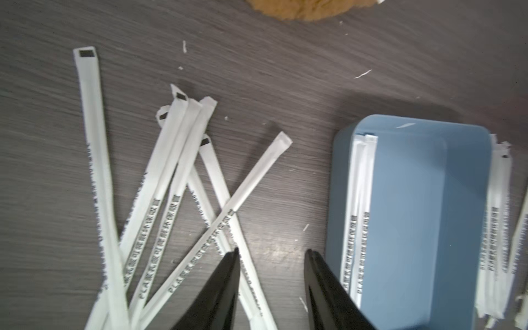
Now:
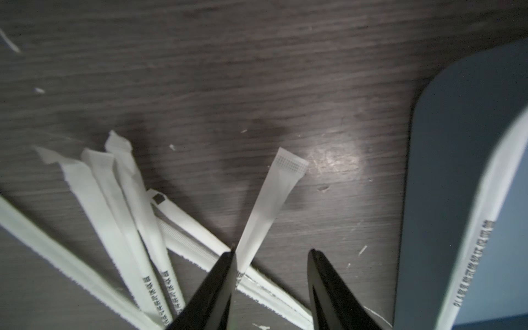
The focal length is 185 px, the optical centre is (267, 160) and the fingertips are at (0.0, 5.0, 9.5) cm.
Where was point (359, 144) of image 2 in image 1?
[310, 150]
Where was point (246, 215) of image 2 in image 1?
[244, 174]
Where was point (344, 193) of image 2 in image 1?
[300, 177]
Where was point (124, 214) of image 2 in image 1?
[179, 146]
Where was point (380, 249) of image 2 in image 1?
[315, 230]
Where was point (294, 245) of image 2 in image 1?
[266, 210]
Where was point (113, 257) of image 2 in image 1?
[146, 177]
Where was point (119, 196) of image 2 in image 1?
[187, 130]
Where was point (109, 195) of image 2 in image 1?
[182, 127]
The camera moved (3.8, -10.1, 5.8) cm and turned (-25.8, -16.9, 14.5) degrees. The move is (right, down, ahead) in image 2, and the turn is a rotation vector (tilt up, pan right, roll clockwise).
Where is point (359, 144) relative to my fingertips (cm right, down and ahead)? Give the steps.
Same point in image 1: (310, 150)
Lens distortion: small
Corrected for the turn = (310, 150) rotated by (25.8, 16.9, -14.5) degrees = (369, 27)
Disparity in y = 27 - 144 = -117 px
Pixels from centre = 27 - 160 = -133 px
Depth = (focal length × move down - pixels from centre × move ahead) / disparity = (185 × (-10.1) - (-133) × 5.8) / (-117) = (-1868.5 - (-771.4)) / (-117) = -1097.1 / (-117) = 9.4 cm
Right of the camera = (x - centre x) × depth / focal length = (359 - 267) × 9.4 / 185 = 4.7 cm
Down from the camera = (y - centre y) × depth / focal length = (144 - 160) × 9.4 / 185 = -0.8 cm
Offset = (right, down, depth) - fingertips = (4.7, -0.8, 9.4) - (0.0, 5.0, 9.5) = (4.7, -5.8, -0.1) cm
Between the fingers? no
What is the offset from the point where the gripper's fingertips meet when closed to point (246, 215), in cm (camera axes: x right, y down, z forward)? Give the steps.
Same point in image 1: (244, 174)
Lens distortion: small
Corrected for the turn = (244, 174) rotated by (25.8, 16.9, -14.5) degrees = (293, 86)
Disparity in y = 86 - 215 = -129 px
Pixels from centre = 86 - 160 = -74 px
Depth = (focal length × move down - pixels from centre × move ahead) / disparity = (185 × (-10.1) - (-74) × 5.8) / (-129) = (-1868.5 - (-429.2)) / (-129) = -1439.3 / (-129) = 11.2 cm
Right of the camera ≈ -1.3 cm
Down from the camera ≈ 3.1 cm
Offset = (right, down, depth) - fingertips = (-1.3, 3.1, 11.2) - (0.0, 5.0, 9.5) = (-1.3, -1.9, 1.7) cm
Between the fingers? no
